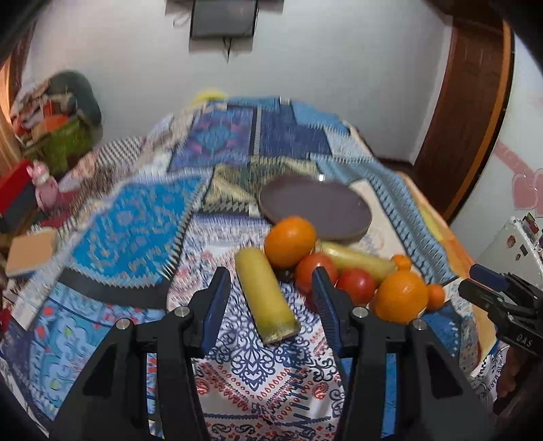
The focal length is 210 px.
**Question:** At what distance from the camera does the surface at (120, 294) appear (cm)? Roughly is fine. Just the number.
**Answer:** 19

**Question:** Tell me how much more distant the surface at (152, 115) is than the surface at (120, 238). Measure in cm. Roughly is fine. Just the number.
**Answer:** 90

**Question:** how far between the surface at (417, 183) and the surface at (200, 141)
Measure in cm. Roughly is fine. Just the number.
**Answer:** 224

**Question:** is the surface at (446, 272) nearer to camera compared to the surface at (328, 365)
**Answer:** No.

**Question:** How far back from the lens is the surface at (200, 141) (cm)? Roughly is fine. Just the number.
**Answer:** 50

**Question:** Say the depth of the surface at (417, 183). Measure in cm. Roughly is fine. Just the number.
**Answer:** 186

